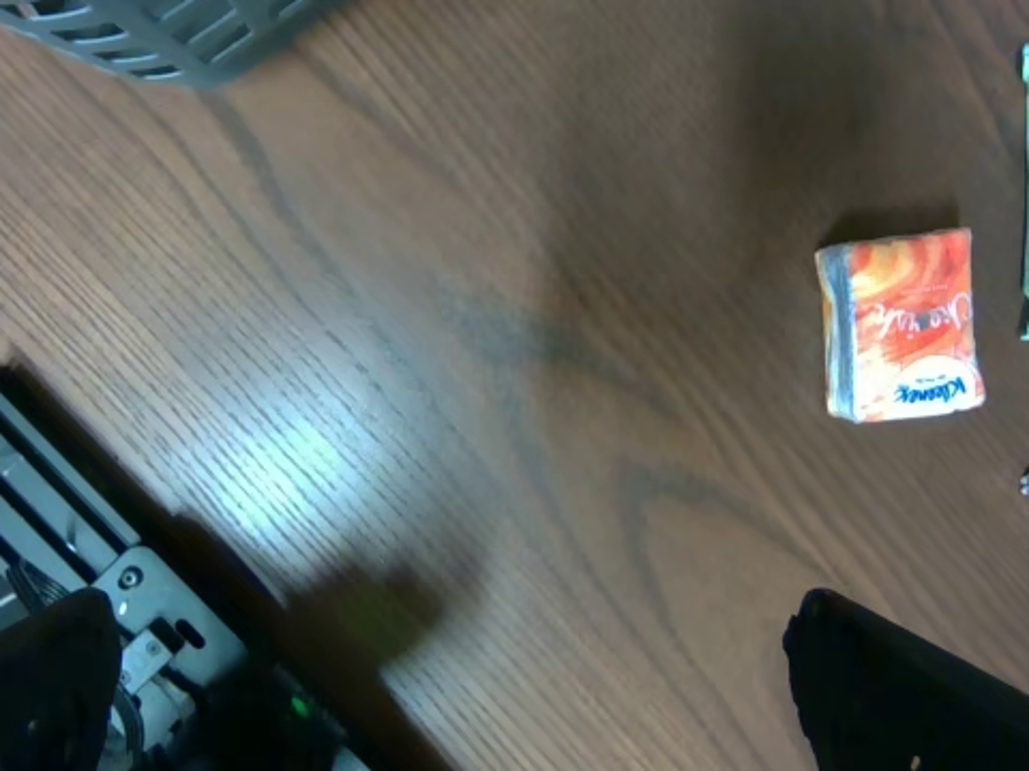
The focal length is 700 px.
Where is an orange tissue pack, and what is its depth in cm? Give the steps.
Position in the image: (897, 281)
Edges: (892, 241), (907, 416)
Span in pixels = sqrt((907 - 892)^2 + (416 - 241)^2) = 176 px
Actual span ≈ 7.0 cm
Distance from the camera = focal length * actual span / span in pixels = 700 * 7.0 / 176 = 27.8 cm
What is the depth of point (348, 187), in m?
0.309
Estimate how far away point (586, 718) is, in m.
0.321
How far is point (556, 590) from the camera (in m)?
0.318
